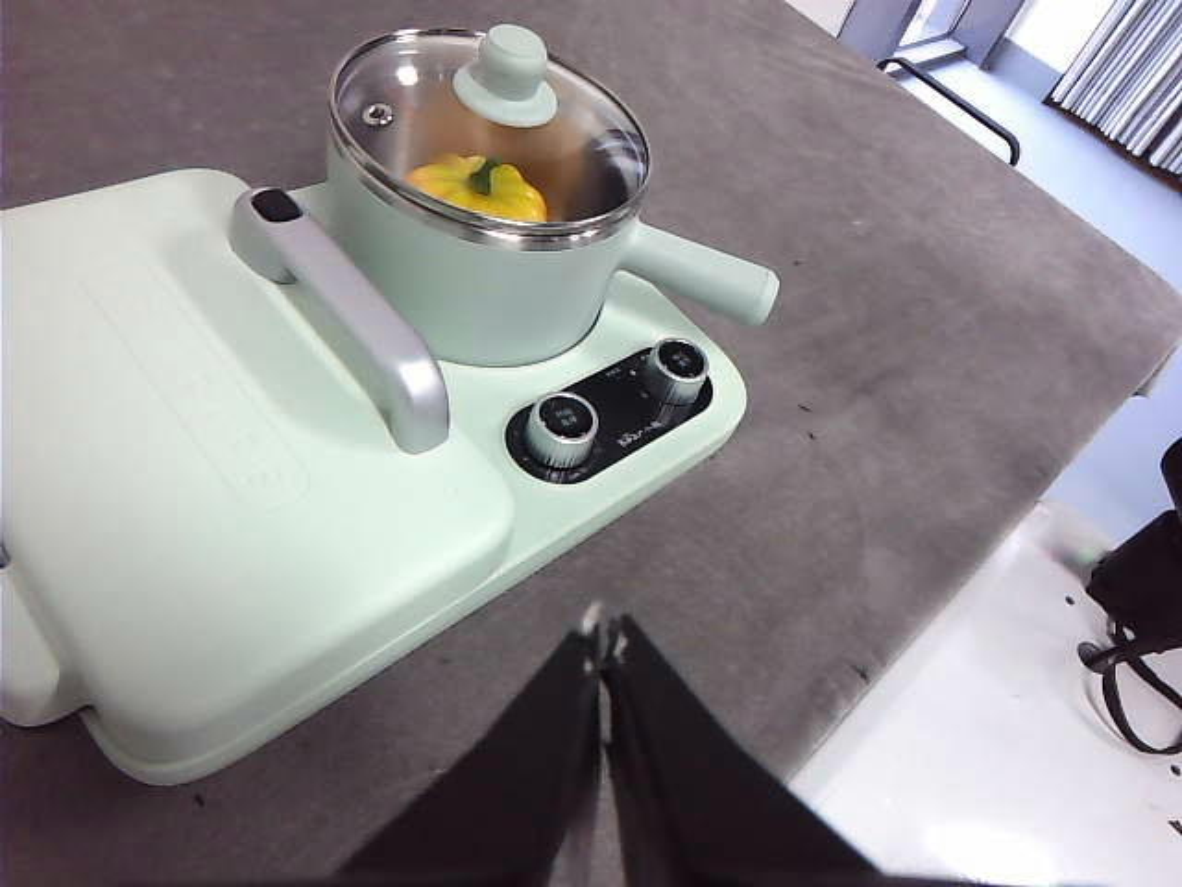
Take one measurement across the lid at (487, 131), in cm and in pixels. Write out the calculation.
Physical size: about 15.3 cm
Opposite edges: (332, 129), (641, 134)
Size in pixels = sqrt((641 - 332)^2 + (134 - 129)^2) = 309 px
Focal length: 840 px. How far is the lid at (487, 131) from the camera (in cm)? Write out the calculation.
Depth = focal length * physical size / size in pixels = 840 * 15.3 / 309 = 41.6 cm
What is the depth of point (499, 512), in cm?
33.8
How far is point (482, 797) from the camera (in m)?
0.077
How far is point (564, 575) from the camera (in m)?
0.429
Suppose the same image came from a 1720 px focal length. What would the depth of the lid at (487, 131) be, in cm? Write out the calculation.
Depth = focal length * physical size / size in pixels = 1720 * 15.3 / 309 = 85.2 cm
